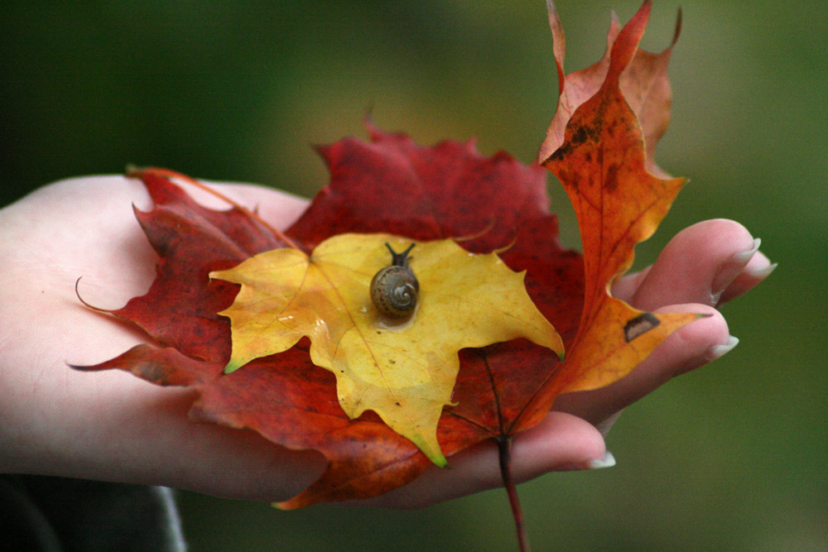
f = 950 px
Give me the depth of the snail shell near 396,287. Use mm. Roughly is fine.
roughly 200 mm
How much distance separates the camera from the yellow maple leaf near 374,338 in mm? Roughly is fine.
roughly 195 mm
What's the distance to the leaf stem near 219,195 from the camera position in mm? Roughly is fine.
roughly 229 mm
Can you tell if point 147,423 is closer to the camera than point 323,217?
yes
Please compute the straight-line distance between the leaf stem near 219,195 and point 607,223. Use mm. Roughly is fine.
roughly 99 mm
Give me the range from the camera to point 365,462. Use mm. Roughly is fine.
roughly 171 mm
